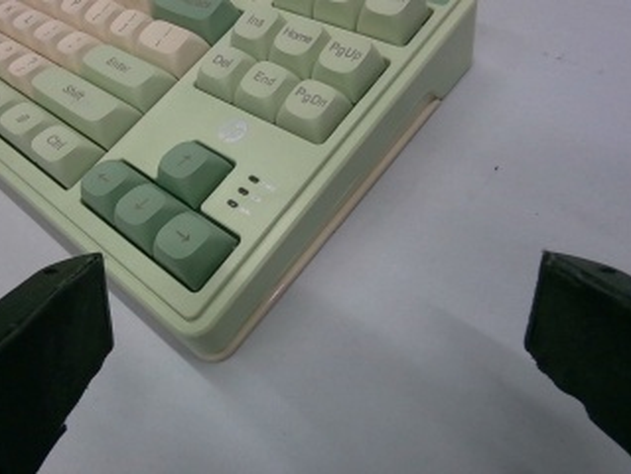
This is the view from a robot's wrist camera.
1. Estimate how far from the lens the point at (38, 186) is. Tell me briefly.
Maybe 13.9 centimeters.
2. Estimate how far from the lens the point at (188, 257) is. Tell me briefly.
Maybe 11.2 centimeters.
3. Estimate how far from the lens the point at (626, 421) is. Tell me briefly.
Maybe 7.2 centimeters.
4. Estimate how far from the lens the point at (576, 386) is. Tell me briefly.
Maybe 8.0 centimeters.
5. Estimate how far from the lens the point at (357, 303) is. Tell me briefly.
Maybe 13.1 centimeters.
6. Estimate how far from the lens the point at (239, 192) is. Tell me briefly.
Maybe 12.6 centimeters.
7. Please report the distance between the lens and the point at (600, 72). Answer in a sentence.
I'd estimate 16.8 centimeters.
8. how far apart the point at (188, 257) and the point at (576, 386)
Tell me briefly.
About 8.9 centimeters, straight-line.
